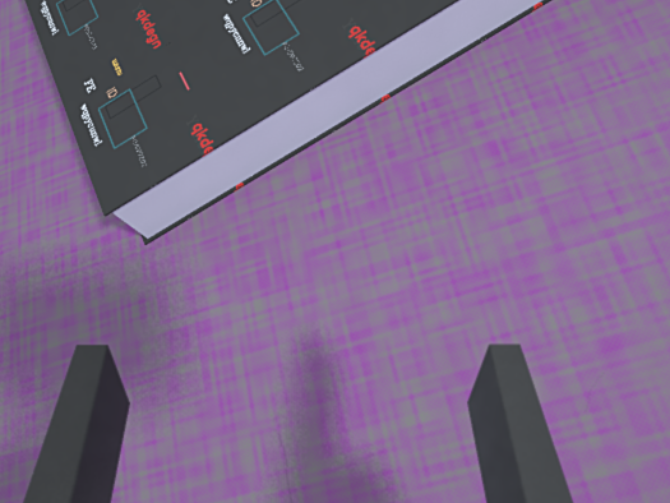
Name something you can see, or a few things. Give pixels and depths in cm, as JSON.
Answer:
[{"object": "book", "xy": [258, 47], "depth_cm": 23.1}]

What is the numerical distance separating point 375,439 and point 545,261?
0.076 m

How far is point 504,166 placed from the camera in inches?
8.75

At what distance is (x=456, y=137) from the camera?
0.231m

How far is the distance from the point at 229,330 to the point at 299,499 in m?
0.061

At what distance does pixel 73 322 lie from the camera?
0.803 ft

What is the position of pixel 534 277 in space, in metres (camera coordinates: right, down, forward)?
(0.061, 0.008, 0.207)

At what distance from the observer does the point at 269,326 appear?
0.224 m

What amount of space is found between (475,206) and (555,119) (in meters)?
0.040

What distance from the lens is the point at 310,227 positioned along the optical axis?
0.233 meters

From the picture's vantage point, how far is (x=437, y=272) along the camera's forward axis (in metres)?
0.215

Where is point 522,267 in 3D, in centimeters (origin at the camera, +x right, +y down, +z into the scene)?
(5.9, 0.5, 20.9)

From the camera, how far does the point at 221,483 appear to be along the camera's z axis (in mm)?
209

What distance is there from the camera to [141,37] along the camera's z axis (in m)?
0.249

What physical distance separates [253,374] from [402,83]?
0.117 metres
